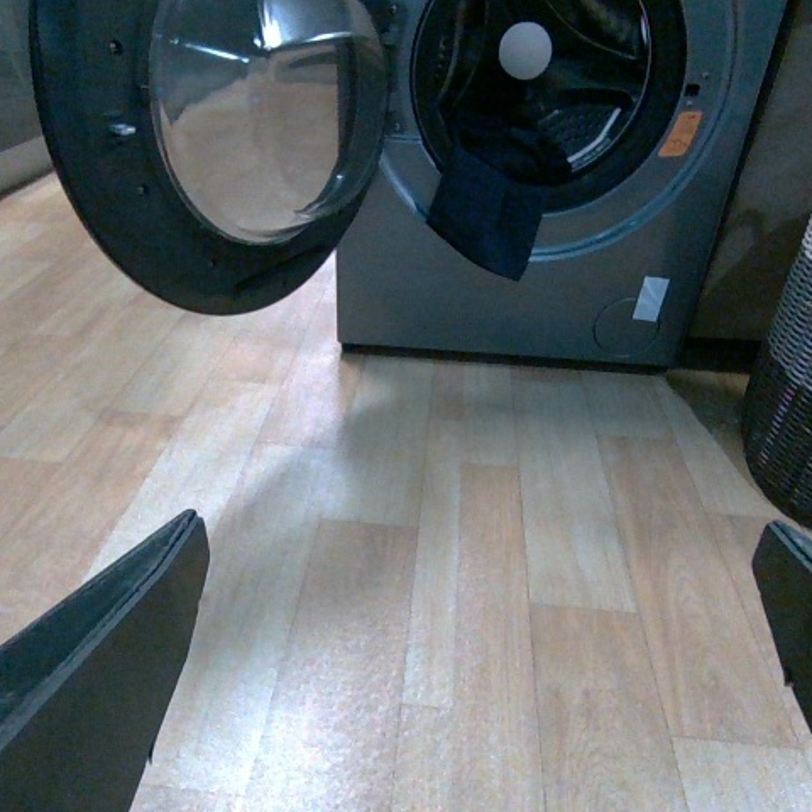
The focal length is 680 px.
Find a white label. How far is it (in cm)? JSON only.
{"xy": [647, 312], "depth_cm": 114.5}
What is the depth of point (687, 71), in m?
0.93
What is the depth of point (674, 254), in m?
1.08
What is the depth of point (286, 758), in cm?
60.5
